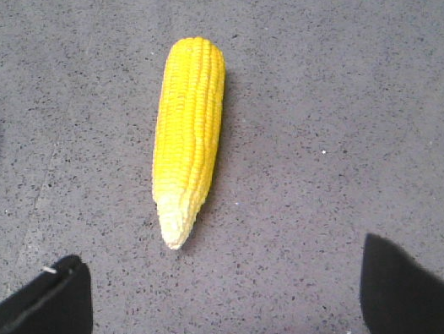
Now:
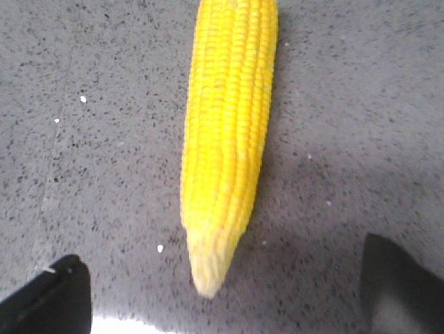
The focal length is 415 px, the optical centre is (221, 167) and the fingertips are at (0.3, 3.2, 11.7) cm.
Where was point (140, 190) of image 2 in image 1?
[119, 189]
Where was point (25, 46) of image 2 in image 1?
[33, 98]
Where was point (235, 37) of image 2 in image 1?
[192, 69]
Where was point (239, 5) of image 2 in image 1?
[195, 51]
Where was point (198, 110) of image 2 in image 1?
[165, 114]
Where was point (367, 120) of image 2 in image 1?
[298, 135]
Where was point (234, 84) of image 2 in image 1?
[192, 95]
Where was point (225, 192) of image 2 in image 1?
[187, 163]
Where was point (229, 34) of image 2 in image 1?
[187, 67]
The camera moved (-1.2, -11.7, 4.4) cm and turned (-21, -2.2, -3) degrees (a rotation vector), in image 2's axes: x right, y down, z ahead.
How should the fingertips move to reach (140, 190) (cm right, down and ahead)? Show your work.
Same point in image 1: (119, 189)
Lens distortion: small
With the camera's turn undone = (119, 189) rotated by (21, 2.2, 3) degrees = (134, 28)
Shift in y = 28 - 190 = -162 px
Pixels from centre = 28 - 167 = -139 px
Depth = (focal length · move down - pixels from centre · move ahead) / shift = (415 · (-11.7) - (-139) · 4.4) / (-162) = (-4855.5 - (-611.6)) / (-162) = -4243.9 / (-162) = 26.2 cm
Right of the camera = (x - centre x) · depth / focal length = (140 - 221) · 26.2 / 415 = -5.1 cm
Down from the camera = (y - centre y) · depth / focal length = (190 - 167) · 26.2 / 415 = 1.5 cm
From the fingertips = (right, down, depth) - fingertips = (-5.1, 1.5, 26.2) - (0.3, 3.2, 11.7) = (-5.4, -1.7, 14.5) cm
Between the fingers? no
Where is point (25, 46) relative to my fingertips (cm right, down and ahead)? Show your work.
Same point in image 1: (33, 98)
Lens distortion: small
With the camera's turn undone = (33, 98) rotated by (21, 2.2, 3) degrees = (35, -85)
Shift in y = -85 - 46 = -131 px
Pixels from centre = -85 - 167 = -252 px
Depth = (focal length · move down - pixels from centre · move ahead) / shift = (415 · (-11.7) - (-252) · 4.4) / (-131) = (-4855.5 - (-1108.8)) / (-131) = -3746.7 / (-131) = 28.6 cm
Right of the camera ≈ -13.3 cm
Down from the camera ≈ -8.3 cm
From the fingertips = (right, down, depth) - fingertips = (-13.3, -8.3, 28.6) - (0.3, 3.2, 11.7) = (-13.6, -11.5, 16.9) cm
Between the fingers? no
